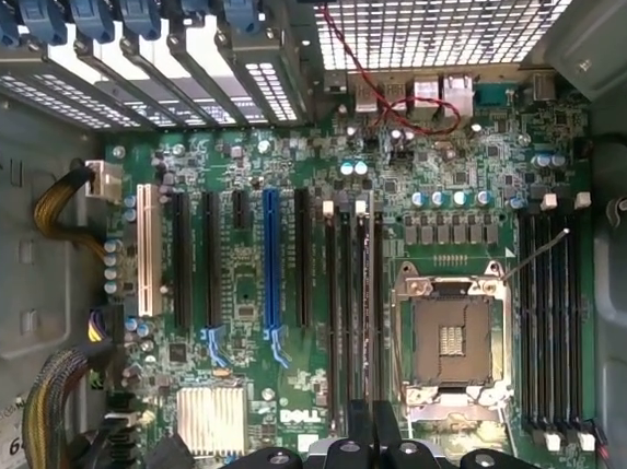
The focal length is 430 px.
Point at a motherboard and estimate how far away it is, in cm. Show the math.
Pixel: (298, 272)
Endpoints: (107, 292), (591, 284)
Size in the image = sqrt((591 - 107)^2 + (292 - 284)^2) = 484 px
True size: about 31.6 cm
Depth = focal length * true size / size in the image = 430 * 31.6 / 484 = 28.1 cm
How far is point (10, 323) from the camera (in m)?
0.22
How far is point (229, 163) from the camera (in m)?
0.29
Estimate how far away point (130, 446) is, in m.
0.29
